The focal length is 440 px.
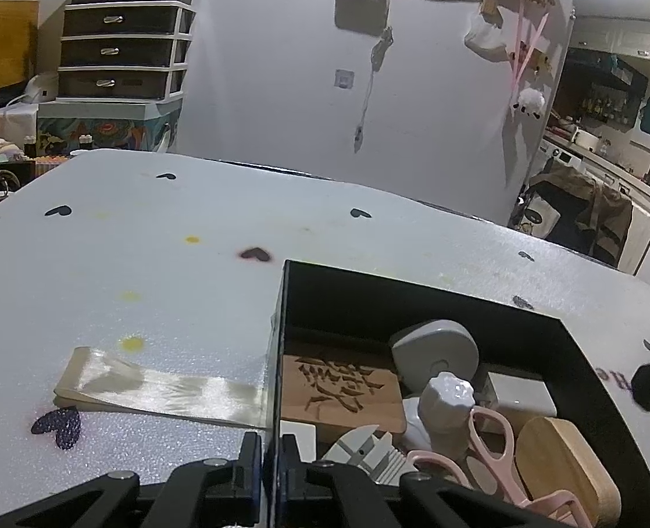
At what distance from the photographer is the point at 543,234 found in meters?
1.294

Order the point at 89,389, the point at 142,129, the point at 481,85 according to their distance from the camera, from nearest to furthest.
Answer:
the point at 89,389 < the point at 142,129 < the point at 481,85

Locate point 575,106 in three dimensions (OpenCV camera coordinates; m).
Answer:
(2.088, -1.393, 3.024)

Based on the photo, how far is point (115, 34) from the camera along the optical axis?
3.007ft

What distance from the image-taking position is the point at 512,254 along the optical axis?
22.48 inches

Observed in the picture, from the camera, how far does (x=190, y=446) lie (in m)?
0.195

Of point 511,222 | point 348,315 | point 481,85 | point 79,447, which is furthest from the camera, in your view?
point 511,222

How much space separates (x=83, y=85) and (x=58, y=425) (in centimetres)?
109.1

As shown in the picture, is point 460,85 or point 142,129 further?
point 460,85

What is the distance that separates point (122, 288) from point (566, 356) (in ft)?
1.041

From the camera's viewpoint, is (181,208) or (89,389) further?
(181,208)

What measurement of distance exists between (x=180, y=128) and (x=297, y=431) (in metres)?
1.260

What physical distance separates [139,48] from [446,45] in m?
0.851

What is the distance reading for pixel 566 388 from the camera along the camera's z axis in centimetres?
24.5

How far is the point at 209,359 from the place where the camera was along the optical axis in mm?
254

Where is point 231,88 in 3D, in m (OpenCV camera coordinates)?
(-0.262, -0.538, 1.219)

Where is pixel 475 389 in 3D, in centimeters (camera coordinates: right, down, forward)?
(10.1, 7.8, 26.6)

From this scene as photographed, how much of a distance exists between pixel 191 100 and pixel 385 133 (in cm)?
59.1

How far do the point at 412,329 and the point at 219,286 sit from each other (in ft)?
0.507

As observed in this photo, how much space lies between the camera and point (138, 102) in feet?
3.170

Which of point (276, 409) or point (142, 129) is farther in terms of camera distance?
point (142, 129)

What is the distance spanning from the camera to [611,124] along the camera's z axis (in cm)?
270.6

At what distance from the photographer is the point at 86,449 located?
0.574 feet
